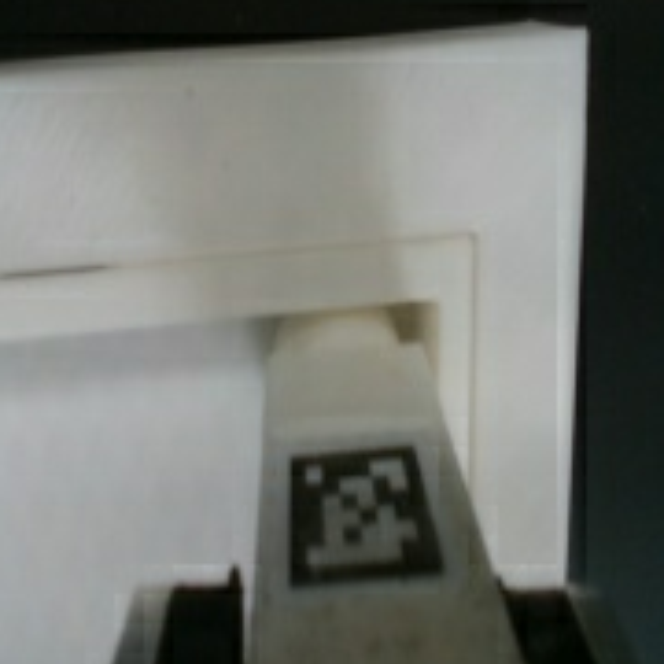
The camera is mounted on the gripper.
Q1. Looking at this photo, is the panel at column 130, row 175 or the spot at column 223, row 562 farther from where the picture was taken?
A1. The spot at column 223, row 562 is the farther one.

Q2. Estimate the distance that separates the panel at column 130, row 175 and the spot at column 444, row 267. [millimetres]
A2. About 60 millimetres, straight-line.

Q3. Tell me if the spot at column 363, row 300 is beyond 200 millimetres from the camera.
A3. no

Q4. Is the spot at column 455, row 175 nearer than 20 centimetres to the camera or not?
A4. yes

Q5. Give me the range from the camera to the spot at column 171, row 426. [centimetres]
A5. Looks like 14.5 centimetres.

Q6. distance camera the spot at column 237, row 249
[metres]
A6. 0.111 metres or so.

